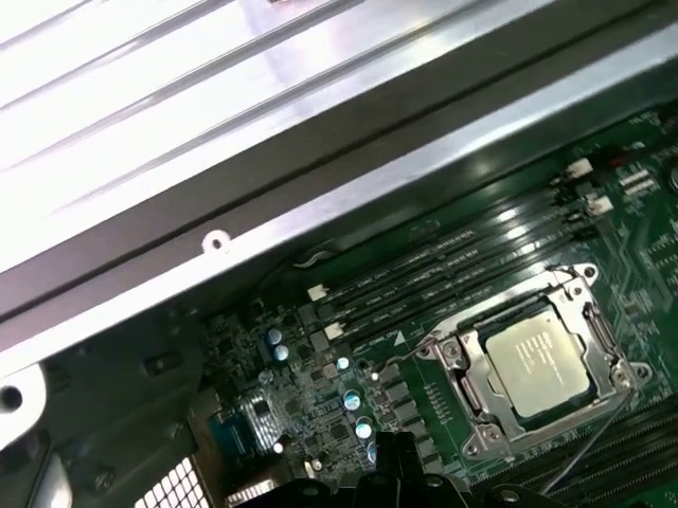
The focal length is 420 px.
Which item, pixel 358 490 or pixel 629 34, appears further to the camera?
pixel 358 490

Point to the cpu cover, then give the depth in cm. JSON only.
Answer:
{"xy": [469, 384], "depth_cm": 20.9}

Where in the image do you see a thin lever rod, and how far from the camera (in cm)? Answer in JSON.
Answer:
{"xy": [576, 458], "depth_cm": 20.5}

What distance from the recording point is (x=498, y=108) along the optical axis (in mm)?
76

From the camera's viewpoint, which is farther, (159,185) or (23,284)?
(159,185)

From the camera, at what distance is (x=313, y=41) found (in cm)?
26.0

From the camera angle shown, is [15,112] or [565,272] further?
[15,112]

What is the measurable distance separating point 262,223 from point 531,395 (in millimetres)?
183

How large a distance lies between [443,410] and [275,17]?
25.1 centimetres

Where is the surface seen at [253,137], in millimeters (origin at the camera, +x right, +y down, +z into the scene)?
(-53, -75, 262)

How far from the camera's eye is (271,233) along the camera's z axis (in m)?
0.077

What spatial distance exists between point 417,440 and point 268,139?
18.3 cm

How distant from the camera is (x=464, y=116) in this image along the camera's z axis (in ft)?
0.250

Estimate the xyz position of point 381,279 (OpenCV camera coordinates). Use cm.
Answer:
(2.2, 1.1, 22.1)

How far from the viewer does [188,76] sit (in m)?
0.264

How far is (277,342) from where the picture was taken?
0.712 ft

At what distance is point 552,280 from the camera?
0.701 ft

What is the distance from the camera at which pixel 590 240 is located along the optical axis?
21.6 cm

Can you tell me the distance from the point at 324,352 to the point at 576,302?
0.130m
